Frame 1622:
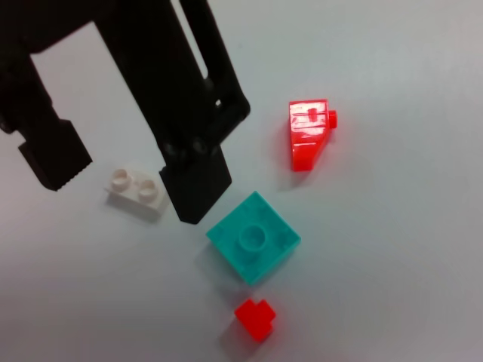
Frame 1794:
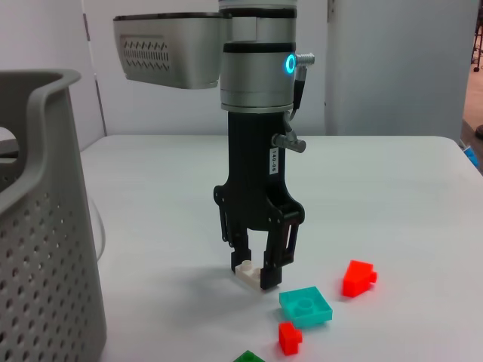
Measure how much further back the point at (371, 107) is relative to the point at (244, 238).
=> ~39.8cm
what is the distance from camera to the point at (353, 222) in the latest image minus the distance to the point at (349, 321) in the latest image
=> ~14.0cm
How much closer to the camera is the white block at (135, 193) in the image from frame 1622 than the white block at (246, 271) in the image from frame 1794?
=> 15.9cm
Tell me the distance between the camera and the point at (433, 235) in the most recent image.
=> ~45.6cm
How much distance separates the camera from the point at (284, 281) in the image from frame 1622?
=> ~21.3cm
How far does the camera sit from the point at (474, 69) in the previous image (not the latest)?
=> ~23.9cm
